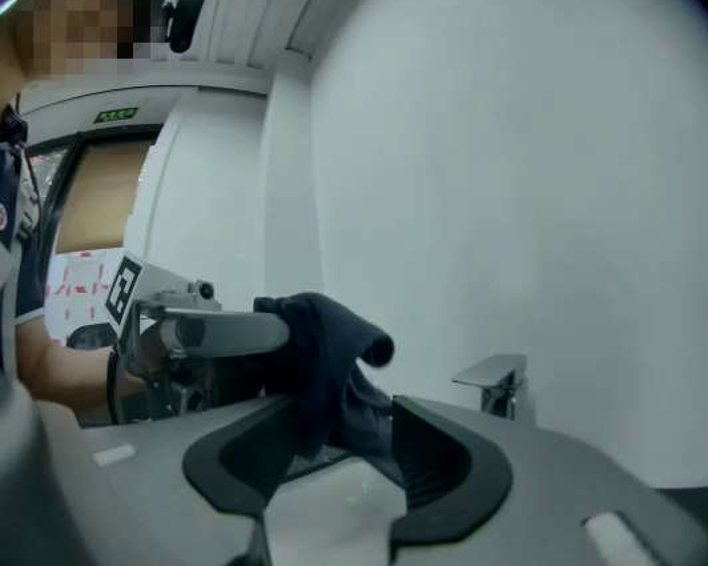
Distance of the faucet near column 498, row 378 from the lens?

14.3 cm.

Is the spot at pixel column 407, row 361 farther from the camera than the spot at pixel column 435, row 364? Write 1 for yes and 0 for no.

1

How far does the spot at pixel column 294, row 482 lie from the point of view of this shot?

21.9 cm.

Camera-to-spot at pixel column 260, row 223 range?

63.9 cm.

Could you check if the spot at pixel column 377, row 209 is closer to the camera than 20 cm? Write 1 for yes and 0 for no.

0

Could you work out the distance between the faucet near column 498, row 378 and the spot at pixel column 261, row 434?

18.4 cm.

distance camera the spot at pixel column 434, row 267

32.8 cm.

